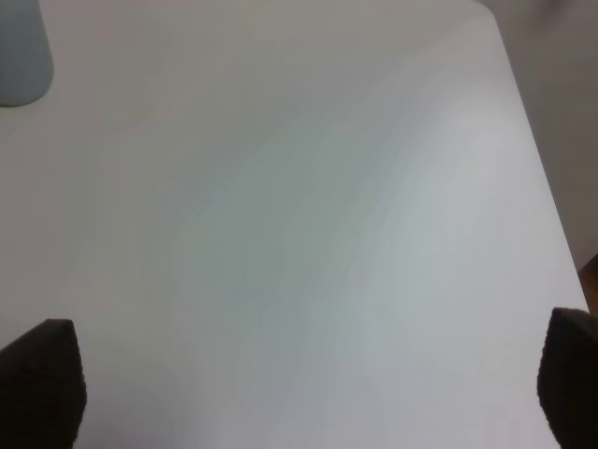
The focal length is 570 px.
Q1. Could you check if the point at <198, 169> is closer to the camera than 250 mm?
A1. no

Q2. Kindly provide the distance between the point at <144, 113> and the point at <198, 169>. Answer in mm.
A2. About 63 mm apart.

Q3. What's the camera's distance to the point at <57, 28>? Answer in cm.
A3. Depth: 45.5 cm.

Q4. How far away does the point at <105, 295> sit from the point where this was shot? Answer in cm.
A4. Estimated at 34.3 cm.

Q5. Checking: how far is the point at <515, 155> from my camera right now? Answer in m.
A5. The point at <515, 155> sits about 0.474 m away.

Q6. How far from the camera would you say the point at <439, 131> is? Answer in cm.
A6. Roughly 47.6 cm from the viewpoint.

